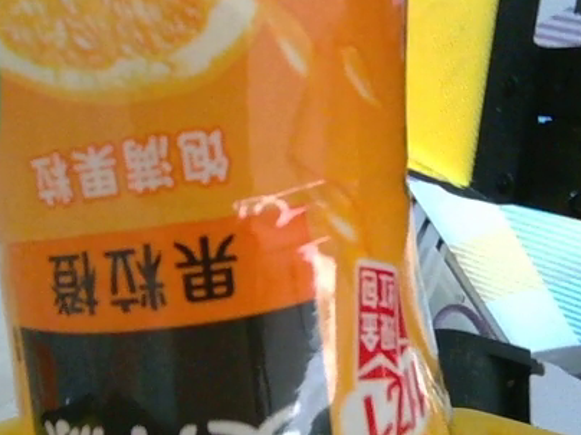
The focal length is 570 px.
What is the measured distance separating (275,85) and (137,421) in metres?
0.038

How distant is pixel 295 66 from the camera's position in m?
0.061

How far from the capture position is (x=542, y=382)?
32.3 centimetres

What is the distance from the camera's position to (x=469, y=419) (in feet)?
0.276

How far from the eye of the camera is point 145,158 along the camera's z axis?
0.058m

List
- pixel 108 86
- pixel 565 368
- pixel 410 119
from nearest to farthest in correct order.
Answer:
pixel 108 86, pixel 410 119, pixel 565 368

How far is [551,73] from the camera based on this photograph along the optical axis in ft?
0.508

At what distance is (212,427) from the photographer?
0.188 feet

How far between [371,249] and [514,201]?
11.1cm

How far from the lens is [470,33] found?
0.142 m

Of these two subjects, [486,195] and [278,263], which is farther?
[486,195]

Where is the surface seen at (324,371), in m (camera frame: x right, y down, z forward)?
(0.004, 0.017, 0.061)

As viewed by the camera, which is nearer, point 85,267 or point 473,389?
point 85,267

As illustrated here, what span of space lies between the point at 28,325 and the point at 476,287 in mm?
668

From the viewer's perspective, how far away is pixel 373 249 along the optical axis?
0.220 ft

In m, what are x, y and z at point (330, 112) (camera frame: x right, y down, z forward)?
(0.004, -0.012, 0.064)

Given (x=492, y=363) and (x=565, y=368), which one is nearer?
(x=492, y=363)

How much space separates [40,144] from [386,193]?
1.58 inches

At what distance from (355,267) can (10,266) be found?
4.0 cm

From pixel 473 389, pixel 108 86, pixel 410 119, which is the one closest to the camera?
pixel 108 86

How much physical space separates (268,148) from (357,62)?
0.051ft

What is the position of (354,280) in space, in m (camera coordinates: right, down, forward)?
(0.007, 0.007, 0.065)

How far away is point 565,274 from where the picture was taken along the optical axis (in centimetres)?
62.6
